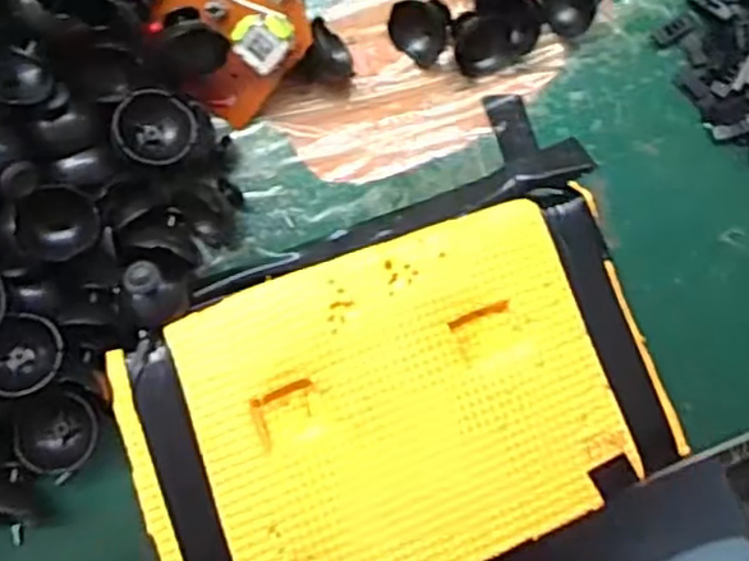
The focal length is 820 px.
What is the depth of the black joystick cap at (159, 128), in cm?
29.5
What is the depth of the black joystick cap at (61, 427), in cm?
29.1
